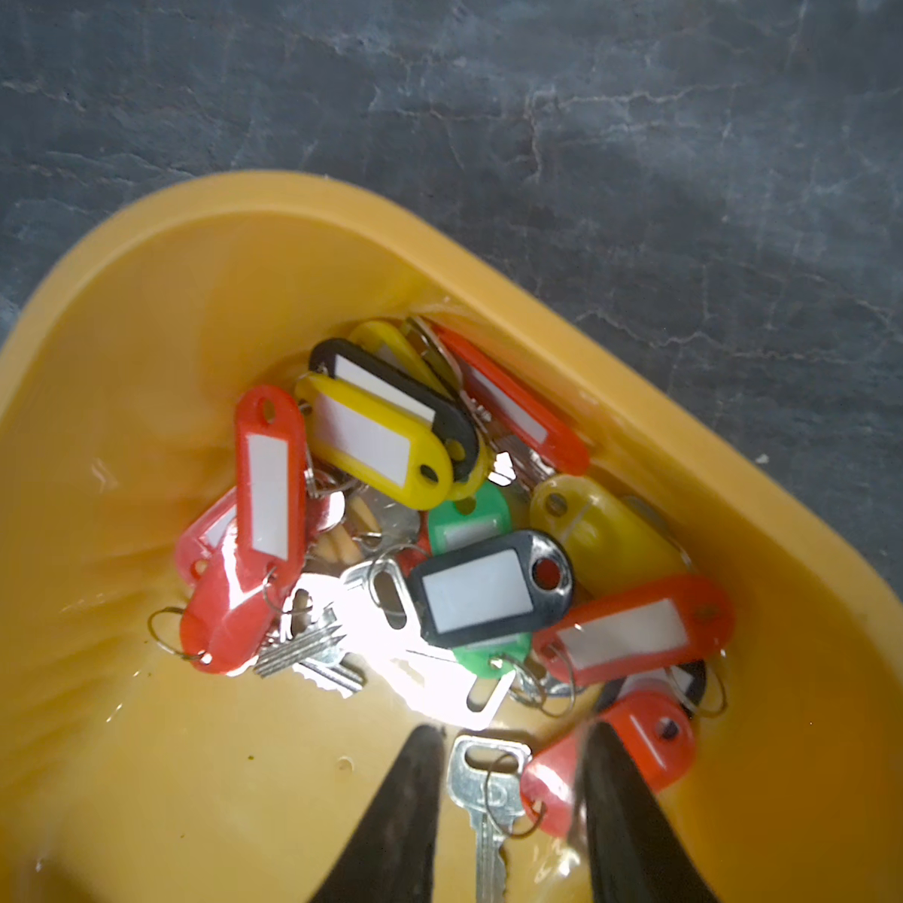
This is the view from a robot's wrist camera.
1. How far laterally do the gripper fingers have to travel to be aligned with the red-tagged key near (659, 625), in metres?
For the fingers to line up with the red-tagged key near (659, 625), the hand should shift 0.034 metres right.
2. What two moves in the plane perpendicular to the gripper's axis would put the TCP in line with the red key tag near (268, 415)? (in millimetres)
Aligning the claw with the red key tag near (268, 415) in the tool frame takes 62 millimetres left and 38 millimetres up.
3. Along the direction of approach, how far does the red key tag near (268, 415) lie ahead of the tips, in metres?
Depth-wise, along the approach, the red key tag near (268, 415) lies in front of the fingers by 0.053 metres.
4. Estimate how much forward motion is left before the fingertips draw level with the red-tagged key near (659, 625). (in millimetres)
Projected onto the approach axis, the distance from the fingertips to the red-tagged key near (659, 625) comes to 26 millimetres.
